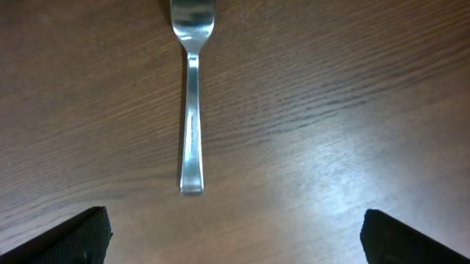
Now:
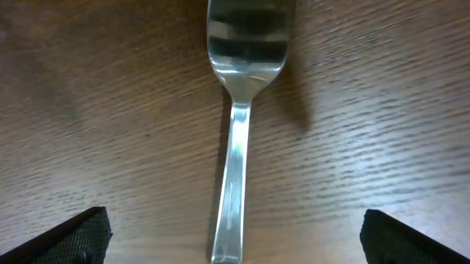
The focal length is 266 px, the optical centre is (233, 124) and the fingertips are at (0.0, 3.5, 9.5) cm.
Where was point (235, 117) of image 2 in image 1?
[190, 66]
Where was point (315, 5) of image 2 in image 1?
[229, 0]
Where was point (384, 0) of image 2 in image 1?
out of view
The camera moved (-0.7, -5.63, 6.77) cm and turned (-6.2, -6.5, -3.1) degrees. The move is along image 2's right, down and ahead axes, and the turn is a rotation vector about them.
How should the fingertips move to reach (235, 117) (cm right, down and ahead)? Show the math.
In image 1: (190, 66)
Lens distortion: small
Corrected for the turn = (190, 66) rotated by (6.2, 6.5, 3.1) degrees = (224, 34)
Parallax in y = 34 - 117 = -83 px
Pixels from centre = 34 - 124 = -90 px
Depth = (focal length * move down - pixels from centre * move ahead) / parallax = (266 * (-5.63) - (-90) * 6.77) / (-83) = (-1497.58 - (-609.3)) / (-83) = -888.28 / (-83) = 10.7 cm
Right of the camera = (x - centre x) * depth / focal length = (235 - 233) * 10.7 / 266 = 0.1 cm
Down from the camera = (y - centre y) * depth / focal length = (117 - 124) * 10.7 / 266 = -0.3 cm
From the fingertips = (right, down, depth) - fingertips = (0.1, -0.3, 10.7) - (0.0, 3.5, 9.5) = (0.1, -3.8, 1.2) cm
Would the fingertips close on that exact spot? no
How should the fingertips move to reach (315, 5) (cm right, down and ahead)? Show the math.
In image 1: (229, 0)
Lens distortion: small
Corrected for the turn = (229, 0) rotated by (6.2, 6.5, 3.1) degrees = (268, -37)
Parallax in x = 268 - 315 = -47 px
Pixels from centre = 268 - 233 = 35 px
Depth = (focal length * move right - pixels from centre * move ahead) / parallax = (266 * (-0.7) - 35 * 6.77) / (-47) = (-186.2 - 236.95) / (-47) = -423.15 / (-47) = 9.0 cm
Right of the camera = (x - centre x) * depth / focal length = (315 - 233) * 9.0 / 266 = 2.8 cm
Down from the camera = (y - centre y) * depth / focal length = (5 - 124) * 9.0 / 266 = -4.0 cm
From the fingertips = (right, down, depth) - fingertips = (2.8, -4.0, 9.0) - (0.0, 3.5, 9.5) = (2.8, -7.5, -0.5) cm
Would the fingertips close on that exact spot? no
